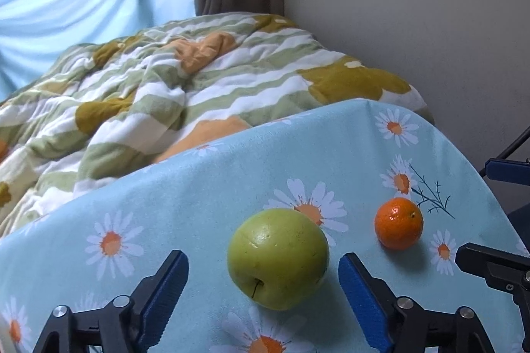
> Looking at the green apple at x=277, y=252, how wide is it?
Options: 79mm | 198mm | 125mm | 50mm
50mm
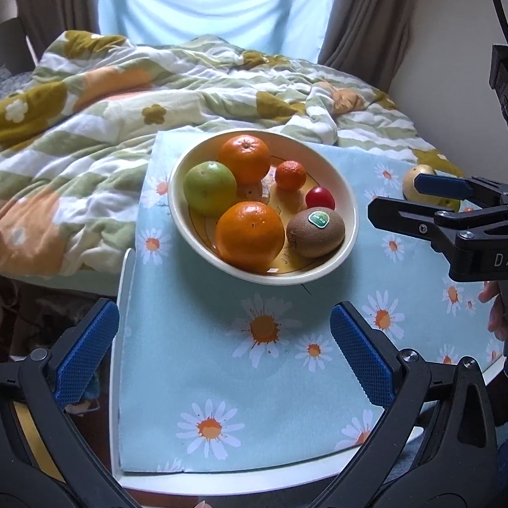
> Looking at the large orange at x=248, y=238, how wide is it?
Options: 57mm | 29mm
57mm
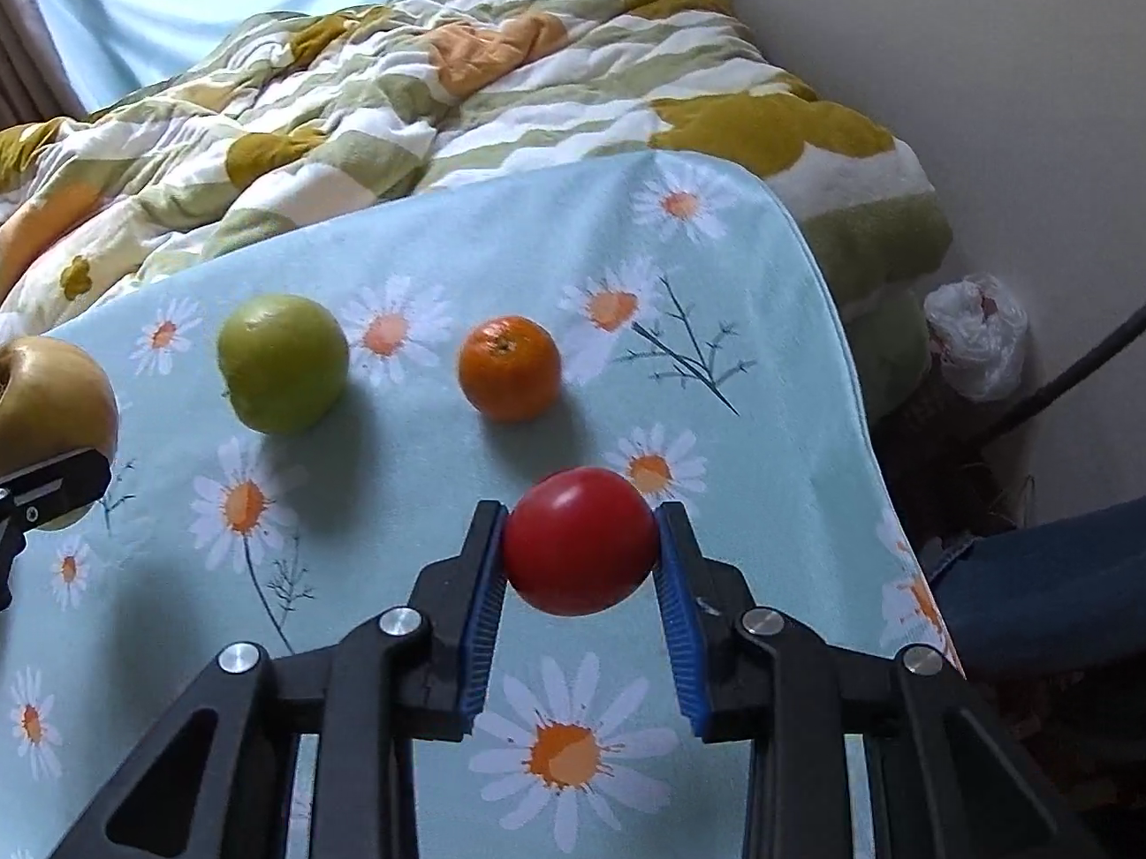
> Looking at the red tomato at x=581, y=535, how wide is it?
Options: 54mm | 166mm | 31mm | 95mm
31mm
